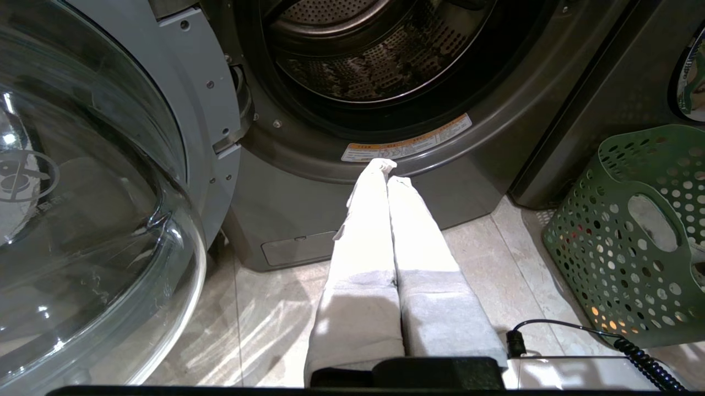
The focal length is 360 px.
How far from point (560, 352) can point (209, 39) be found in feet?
2.908

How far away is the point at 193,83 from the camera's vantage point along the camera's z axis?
0.333 metres

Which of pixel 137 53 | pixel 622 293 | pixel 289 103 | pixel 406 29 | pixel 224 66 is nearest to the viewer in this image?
pixel 137 53

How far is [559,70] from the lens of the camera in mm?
588

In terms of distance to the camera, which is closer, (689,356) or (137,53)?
(137,53)

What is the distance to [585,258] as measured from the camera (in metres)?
0.774

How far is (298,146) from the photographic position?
569 mm

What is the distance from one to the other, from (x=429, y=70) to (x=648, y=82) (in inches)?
15.20

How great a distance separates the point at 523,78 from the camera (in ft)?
1.984

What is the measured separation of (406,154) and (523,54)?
0.817ft

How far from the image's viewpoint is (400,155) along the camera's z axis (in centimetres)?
64.9

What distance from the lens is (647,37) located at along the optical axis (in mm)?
563

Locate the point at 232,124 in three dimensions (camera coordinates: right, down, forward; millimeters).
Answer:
(-131, -88, 400)

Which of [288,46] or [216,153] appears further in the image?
[288,46]

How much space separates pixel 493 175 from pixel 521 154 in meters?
0.072

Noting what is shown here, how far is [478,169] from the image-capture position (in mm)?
738

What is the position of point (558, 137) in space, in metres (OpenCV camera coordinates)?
(0.450, -0.142, 0.768)
